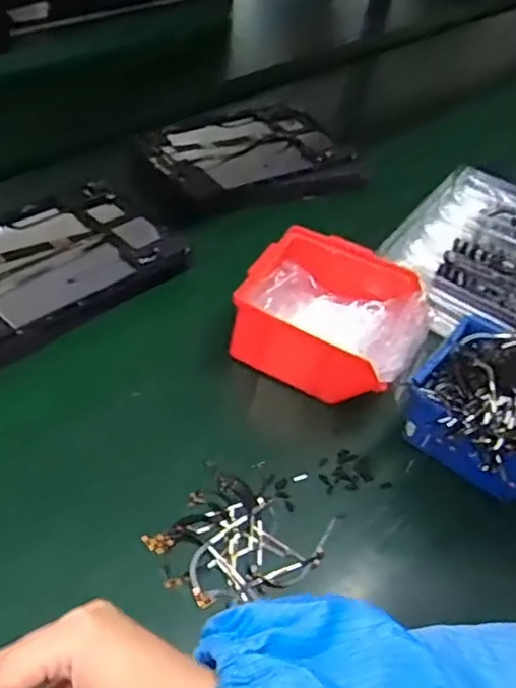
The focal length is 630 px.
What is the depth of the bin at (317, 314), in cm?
52.5
